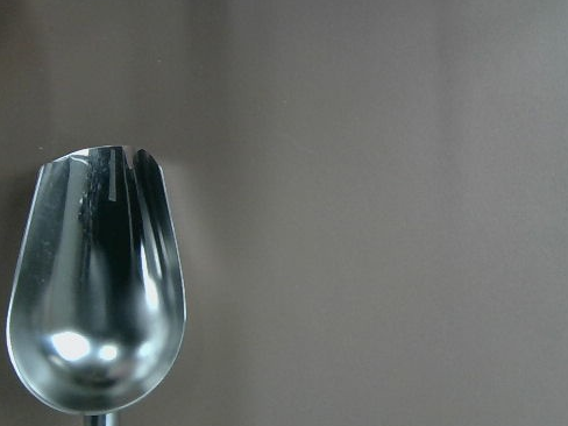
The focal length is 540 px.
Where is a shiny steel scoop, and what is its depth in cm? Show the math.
Location: (93, 288)
Edges: (80, 413), (124, 149)
Span in pixels = sqrt((124 - 80)**2 + (413 - 149)**2) = 268 px
True span ~ 14.6 cm
Distance from the camera = focal length * true span / span in pixels = 540 * 14.6 / 268 = 29.4 cm
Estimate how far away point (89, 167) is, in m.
0.311
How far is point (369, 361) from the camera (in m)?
0.334
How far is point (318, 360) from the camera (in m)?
0.334
